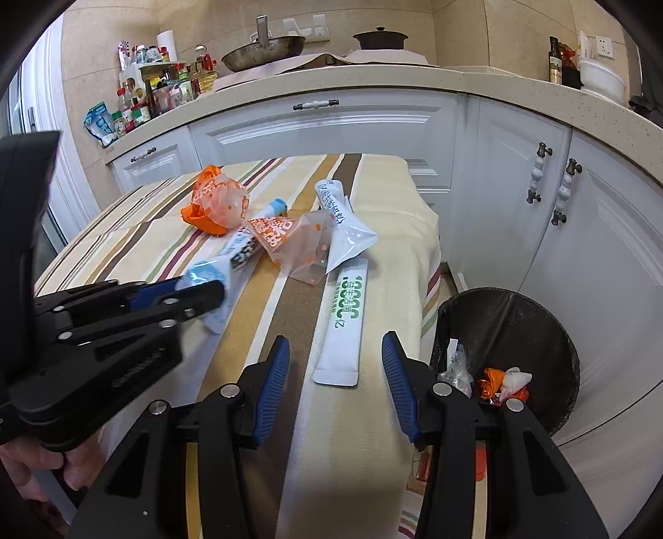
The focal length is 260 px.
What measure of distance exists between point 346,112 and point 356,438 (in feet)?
2.279

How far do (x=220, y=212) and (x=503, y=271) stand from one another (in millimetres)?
589

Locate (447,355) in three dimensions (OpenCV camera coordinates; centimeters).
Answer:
(18.8, 12.7, 38.3)

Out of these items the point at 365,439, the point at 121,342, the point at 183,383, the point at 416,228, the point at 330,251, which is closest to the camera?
the point at 121,342

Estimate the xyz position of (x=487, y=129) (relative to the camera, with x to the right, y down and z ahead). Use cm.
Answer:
(37.4, -36.6, 46.1)

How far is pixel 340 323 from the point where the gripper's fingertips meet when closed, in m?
0.018

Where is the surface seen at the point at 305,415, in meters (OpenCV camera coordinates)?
(-0.015, 0.067, 0.112)

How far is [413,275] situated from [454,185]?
0.675 meters

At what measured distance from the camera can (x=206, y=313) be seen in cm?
14.0

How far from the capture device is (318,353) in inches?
5.42

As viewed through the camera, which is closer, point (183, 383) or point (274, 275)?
point (183, 383)

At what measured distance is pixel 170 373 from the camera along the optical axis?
0.132m

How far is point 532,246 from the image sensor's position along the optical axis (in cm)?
38.4

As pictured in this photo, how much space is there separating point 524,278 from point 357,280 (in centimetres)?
46.2

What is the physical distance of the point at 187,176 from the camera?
1.519 feet

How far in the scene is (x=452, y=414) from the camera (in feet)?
0.211

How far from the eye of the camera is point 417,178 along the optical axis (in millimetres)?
698

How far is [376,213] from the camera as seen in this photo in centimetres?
23.8

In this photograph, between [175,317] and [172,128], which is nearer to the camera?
[175,317]

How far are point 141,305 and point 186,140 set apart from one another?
0.720 m

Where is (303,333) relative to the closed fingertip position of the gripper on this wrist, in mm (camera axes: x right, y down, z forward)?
(-20, -4, 20)

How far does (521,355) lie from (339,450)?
0.417m

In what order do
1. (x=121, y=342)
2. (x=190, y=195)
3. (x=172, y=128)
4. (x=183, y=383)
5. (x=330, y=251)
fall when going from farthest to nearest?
(x=172, y=128) > (x=190, y=195) > (x=330, y=251) > (x=183, y=383) > (x=121, y=342)

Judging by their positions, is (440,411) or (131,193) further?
(131,193)

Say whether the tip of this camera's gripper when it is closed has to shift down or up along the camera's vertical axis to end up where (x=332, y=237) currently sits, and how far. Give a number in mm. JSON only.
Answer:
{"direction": "up", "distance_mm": 65}

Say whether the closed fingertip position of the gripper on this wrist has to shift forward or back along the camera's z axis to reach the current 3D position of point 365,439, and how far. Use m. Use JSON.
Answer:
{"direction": "back", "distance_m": 0.028}

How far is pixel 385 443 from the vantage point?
0.098 metres
